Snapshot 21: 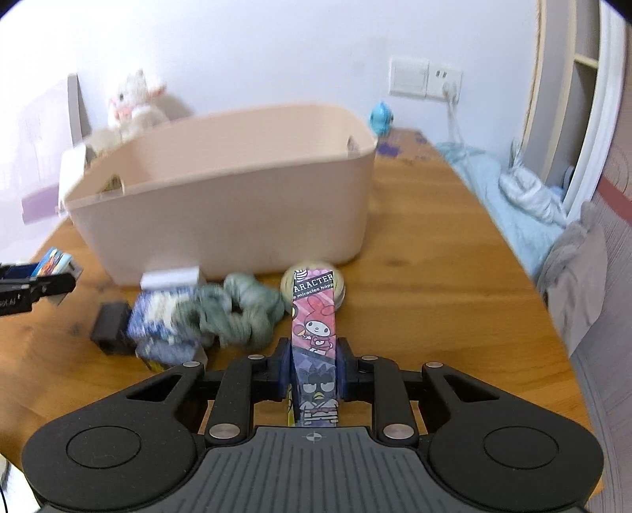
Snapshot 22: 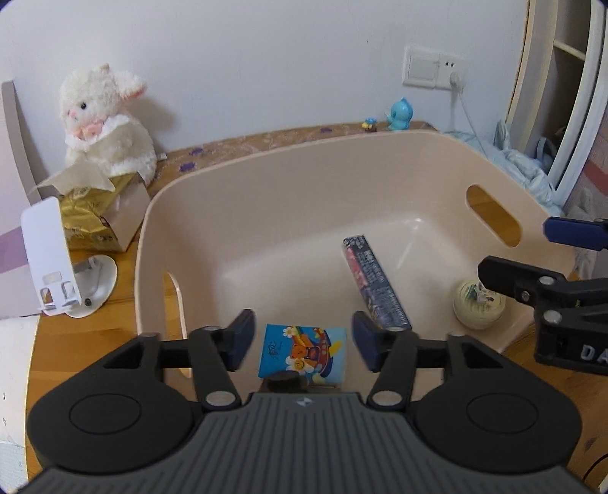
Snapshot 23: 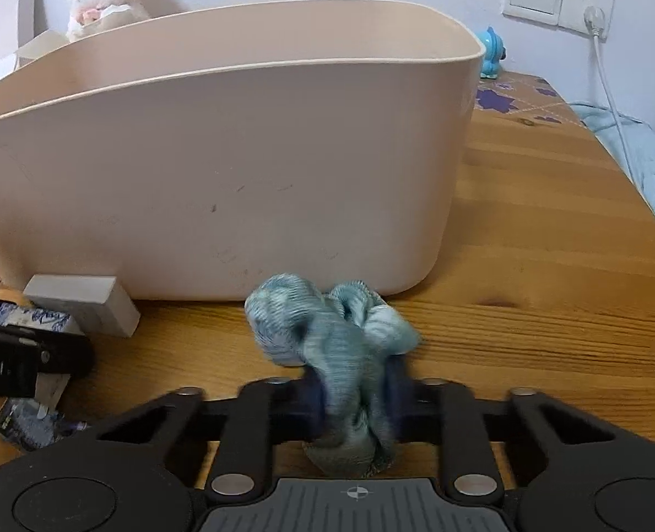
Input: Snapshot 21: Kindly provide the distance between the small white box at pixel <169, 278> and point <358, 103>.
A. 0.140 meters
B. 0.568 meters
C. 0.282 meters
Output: B
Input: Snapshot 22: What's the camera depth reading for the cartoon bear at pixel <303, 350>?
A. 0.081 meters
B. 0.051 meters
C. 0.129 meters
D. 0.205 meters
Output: D
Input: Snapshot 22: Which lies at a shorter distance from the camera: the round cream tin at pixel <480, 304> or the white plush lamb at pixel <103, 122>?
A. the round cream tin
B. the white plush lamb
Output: A
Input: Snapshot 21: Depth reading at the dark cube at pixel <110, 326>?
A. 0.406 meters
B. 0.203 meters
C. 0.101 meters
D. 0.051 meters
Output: B
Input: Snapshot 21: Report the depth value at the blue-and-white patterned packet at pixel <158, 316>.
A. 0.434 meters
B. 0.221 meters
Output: B
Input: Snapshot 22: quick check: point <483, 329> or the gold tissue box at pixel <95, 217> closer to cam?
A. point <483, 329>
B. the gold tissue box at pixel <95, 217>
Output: A
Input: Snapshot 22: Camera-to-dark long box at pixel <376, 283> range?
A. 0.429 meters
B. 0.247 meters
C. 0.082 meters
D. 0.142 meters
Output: B
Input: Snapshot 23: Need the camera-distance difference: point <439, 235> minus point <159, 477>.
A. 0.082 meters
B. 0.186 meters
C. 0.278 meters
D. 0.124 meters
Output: D
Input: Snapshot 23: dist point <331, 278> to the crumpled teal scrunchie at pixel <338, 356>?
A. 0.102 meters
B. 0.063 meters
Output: B
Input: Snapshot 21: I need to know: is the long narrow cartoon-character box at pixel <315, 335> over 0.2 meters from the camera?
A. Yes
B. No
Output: B
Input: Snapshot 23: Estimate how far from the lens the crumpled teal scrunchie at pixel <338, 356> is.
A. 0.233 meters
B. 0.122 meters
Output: B
